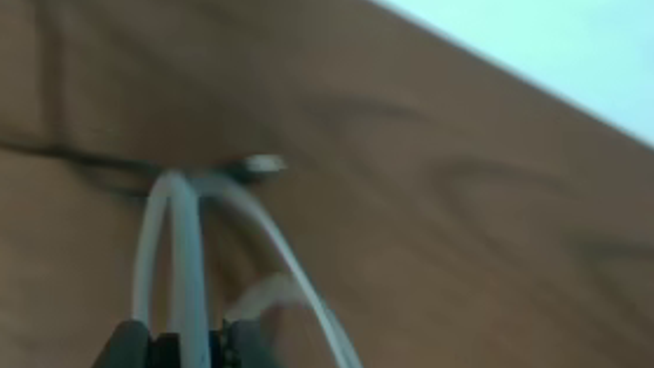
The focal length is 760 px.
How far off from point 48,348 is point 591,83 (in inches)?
15.56

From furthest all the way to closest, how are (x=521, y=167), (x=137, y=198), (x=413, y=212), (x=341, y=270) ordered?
(x=521, y=167)
(x=413, y=212)
(x=341, y=270)
(x=137, y=198)

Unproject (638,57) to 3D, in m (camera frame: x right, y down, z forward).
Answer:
(0.196, -0.083, 0.521)

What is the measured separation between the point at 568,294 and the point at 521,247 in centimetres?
4.1

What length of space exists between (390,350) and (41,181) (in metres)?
0.227

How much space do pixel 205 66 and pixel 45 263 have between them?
0.524ft

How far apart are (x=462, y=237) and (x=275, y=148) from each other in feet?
0.439

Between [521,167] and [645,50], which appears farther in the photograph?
[521,167]

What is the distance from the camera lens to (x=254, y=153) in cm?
47.7

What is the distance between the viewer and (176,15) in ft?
1.587

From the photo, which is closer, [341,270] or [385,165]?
[341,270]

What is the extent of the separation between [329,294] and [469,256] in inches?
3.97

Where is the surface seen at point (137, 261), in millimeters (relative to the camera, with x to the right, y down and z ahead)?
(-106, 43, 422)

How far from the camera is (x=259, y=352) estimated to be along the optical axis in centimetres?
8.5

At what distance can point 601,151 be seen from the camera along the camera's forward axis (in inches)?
22.87

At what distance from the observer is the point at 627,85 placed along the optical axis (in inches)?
21.53

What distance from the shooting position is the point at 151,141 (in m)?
0.452

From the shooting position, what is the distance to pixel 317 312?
46.2 centimetres

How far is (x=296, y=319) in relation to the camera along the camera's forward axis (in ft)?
1.501

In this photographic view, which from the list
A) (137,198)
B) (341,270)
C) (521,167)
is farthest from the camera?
(521,167)

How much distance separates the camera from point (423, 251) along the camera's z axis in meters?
0.502

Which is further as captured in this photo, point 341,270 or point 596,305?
point 596,305

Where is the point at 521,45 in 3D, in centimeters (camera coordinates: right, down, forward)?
(13.0, -9.6, 54.3)
